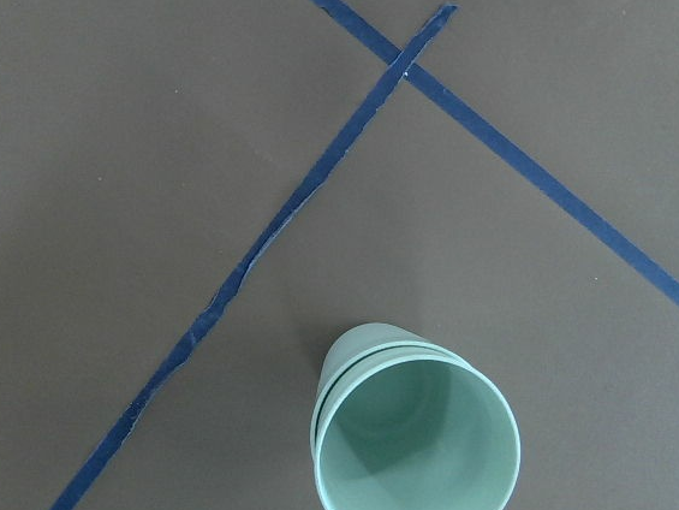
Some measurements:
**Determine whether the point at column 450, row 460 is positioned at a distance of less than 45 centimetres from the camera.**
yes

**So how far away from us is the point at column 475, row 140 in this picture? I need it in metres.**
About 0.317 metres.

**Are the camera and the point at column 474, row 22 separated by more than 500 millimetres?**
no

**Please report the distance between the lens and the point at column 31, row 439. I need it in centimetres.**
Approximately 29.9 centimetres.

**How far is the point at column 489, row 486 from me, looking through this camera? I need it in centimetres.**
Roughly 24.5 centimetres.

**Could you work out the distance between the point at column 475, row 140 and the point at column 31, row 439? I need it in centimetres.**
It's about 29.5 centimetres.

